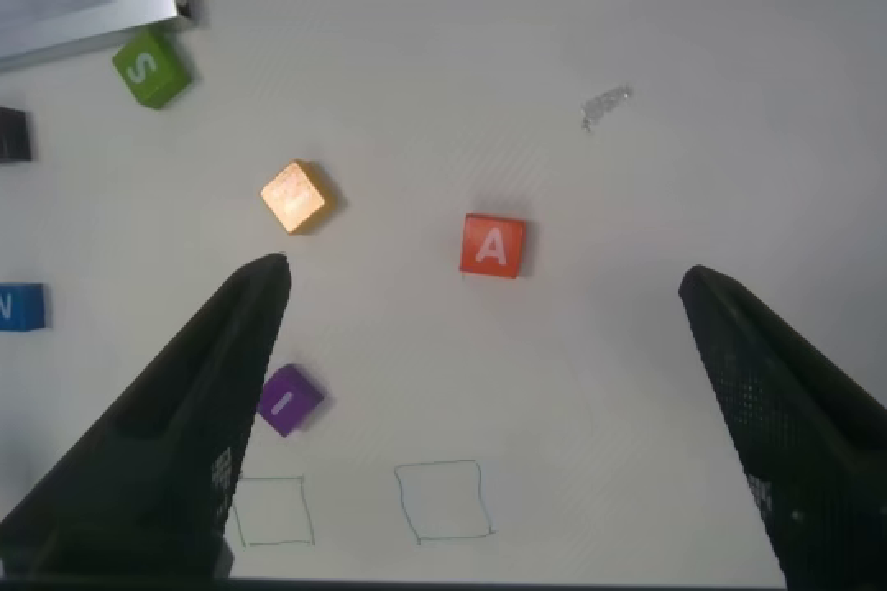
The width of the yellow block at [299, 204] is 28 mm.
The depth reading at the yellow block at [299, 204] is 286 mm.
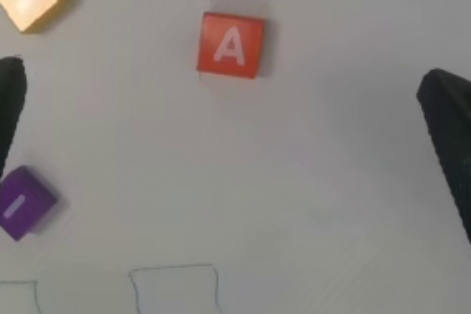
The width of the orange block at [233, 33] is 29 mm.
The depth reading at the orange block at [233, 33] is 265 mm.
